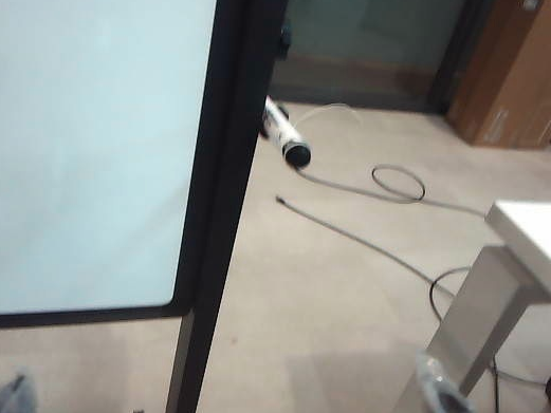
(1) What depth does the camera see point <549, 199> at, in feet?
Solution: About 7.9 feet
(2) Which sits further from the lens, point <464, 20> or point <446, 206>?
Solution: Point <464, 20>
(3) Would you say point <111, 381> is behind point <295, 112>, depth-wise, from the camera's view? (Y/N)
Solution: N
